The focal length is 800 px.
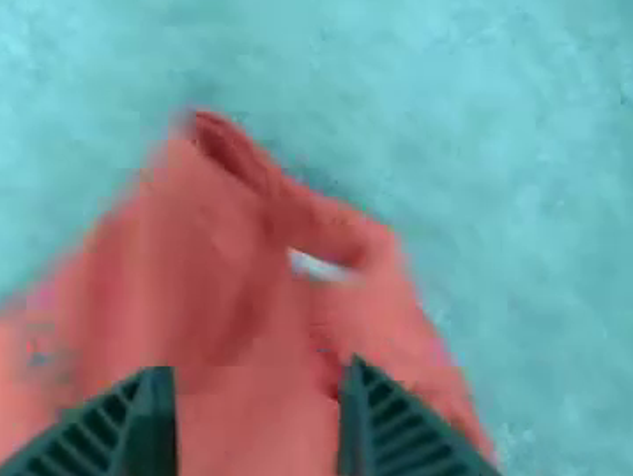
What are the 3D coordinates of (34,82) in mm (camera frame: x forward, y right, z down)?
(223, -81, -45)

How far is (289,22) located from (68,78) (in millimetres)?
66

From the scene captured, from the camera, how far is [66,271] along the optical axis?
22.7 centimetres

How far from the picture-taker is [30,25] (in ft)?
0.73

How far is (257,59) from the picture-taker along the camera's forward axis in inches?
9.23

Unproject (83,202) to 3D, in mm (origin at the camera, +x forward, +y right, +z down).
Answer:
(229, -68, -10)

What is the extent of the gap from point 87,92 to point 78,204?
0.106 feet

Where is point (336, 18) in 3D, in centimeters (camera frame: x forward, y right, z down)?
(23.9, 0.6, -6.4)

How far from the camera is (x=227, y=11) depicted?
0.23 meters

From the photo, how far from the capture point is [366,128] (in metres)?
0.24

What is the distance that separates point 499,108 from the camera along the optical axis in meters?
0.24

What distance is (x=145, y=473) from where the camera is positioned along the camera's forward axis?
119mm

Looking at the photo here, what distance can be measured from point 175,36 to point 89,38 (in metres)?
0.03

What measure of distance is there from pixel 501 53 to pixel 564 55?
1.9cm

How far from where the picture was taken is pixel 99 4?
22.5 centimetres

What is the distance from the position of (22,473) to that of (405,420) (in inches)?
2.06

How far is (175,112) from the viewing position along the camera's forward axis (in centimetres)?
23.1
